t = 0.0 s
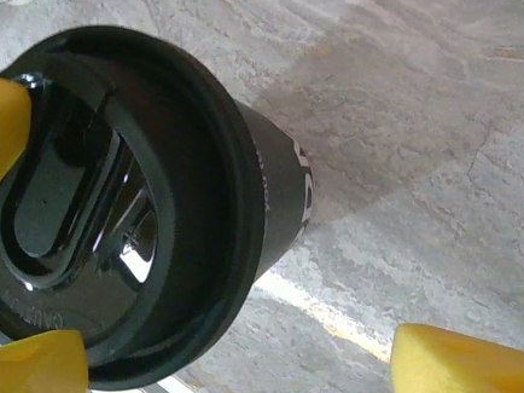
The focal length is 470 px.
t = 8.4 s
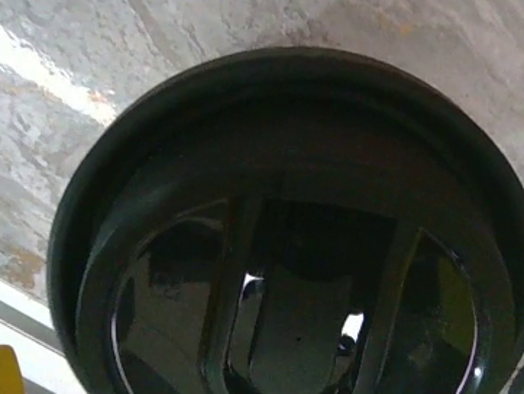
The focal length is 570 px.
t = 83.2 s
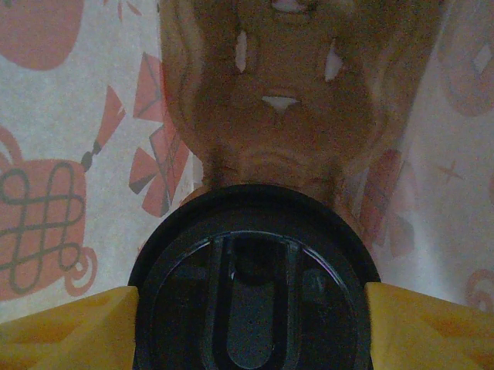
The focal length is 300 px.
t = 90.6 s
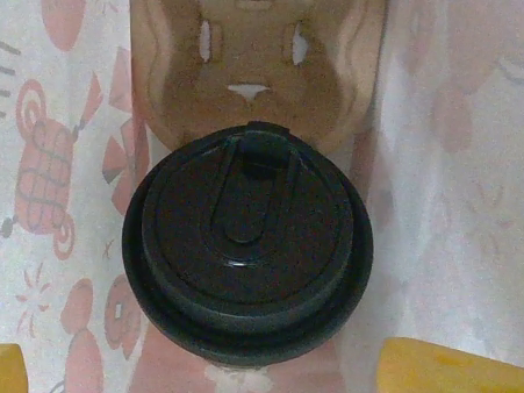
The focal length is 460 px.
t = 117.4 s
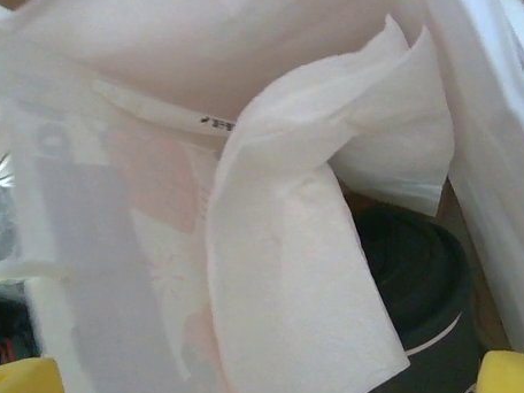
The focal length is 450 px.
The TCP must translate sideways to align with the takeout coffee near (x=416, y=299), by 2.8 in to the right.
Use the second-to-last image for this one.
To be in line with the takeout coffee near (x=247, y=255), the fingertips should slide 0.6 in to the right.
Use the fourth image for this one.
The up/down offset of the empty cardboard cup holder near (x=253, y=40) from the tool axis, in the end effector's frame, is 1.7 in up.
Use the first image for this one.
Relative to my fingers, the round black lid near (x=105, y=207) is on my left.
